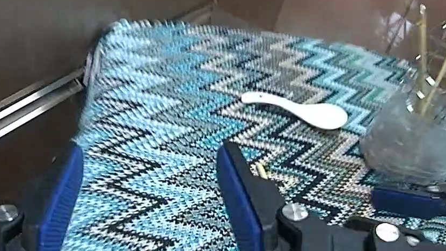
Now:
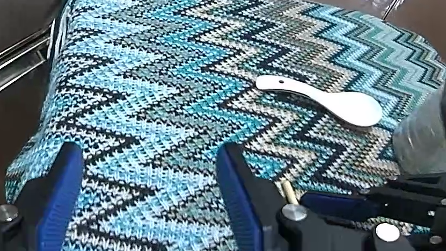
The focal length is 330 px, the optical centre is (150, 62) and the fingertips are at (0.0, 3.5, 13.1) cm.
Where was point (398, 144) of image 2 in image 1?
[363, 144]
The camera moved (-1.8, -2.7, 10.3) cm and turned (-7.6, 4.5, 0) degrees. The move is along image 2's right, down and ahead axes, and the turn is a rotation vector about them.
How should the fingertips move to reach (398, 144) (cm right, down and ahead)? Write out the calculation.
Same point in image 1: (363, 144)
Lens distortion: too large to triangulate
Depth by eye ≈ 24.6 cm
Right of the camera ≈ 24.0 cm
Down from the camera ≈ 7.9 cm
From the fingertips = (right, down, depth) - fingertips = (24.0, 7.9, 24.6) - (0.0, 3.5, 13.1) = (24.0, 4.4, 11.5) cm
Would closing now pinch that exact spot? no
